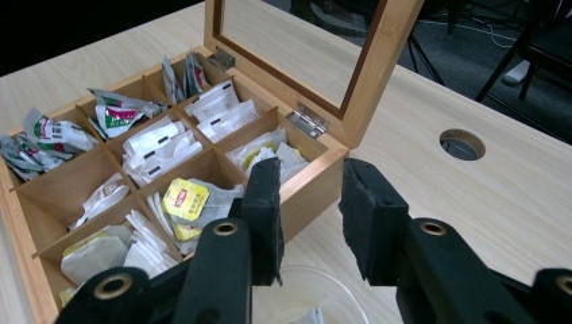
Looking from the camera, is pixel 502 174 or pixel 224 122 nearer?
pixel 224 122

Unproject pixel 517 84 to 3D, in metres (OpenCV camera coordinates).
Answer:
(1.102, -0.367, 1.381)

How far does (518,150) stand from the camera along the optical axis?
13.09 inches

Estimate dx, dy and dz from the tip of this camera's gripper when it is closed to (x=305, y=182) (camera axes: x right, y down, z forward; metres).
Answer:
(0.006, 0.010, 0.109)

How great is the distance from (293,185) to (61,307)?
16.4 cm

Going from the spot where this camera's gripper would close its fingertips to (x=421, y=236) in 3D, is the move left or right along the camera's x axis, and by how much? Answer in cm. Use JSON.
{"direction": "right", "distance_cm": 2.2}

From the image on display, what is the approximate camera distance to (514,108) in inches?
50.33

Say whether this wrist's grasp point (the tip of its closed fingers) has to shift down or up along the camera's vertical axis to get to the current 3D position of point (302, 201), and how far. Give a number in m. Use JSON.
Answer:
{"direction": "down", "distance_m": 0.026}

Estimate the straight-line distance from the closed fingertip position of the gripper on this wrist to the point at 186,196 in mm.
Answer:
146

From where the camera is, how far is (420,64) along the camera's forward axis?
1.512 m

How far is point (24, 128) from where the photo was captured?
0.239m

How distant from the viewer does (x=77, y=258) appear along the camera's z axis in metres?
0.201

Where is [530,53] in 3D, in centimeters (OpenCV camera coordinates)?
(75.2, -33.2, 89.2)

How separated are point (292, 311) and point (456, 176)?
0.221m

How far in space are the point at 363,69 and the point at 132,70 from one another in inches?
15.07

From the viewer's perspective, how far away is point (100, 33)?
0.846 meters

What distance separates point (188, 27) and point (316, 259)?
474 mm

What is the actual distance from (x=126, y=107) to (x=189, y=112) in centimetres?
6.3

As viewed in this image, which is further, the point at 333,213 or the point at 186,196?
the point at 333,213

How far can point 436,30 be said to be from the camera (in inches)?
67.94

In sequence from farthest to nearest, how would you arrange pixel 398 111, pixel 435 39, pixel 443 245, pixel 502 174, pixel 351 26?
pixel 435 39 → pixel 398 111 → pixel 502 174 → pixel 351 26 → pixel 443 245

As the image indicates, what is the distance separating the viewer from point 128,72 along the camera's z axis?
0.448 metres

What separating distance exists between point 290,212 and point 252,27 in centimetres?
18.8

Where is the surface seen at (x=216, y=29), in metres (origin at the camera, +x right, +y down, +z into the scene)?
(-0.078, -0.149, 0.329)

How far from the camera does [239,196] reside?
229 mm

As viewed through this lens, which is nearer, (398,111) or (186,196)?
(186,196)

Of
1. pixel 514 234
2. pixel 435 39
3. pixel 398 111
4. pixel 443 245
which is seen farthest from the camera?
pixel 435 39
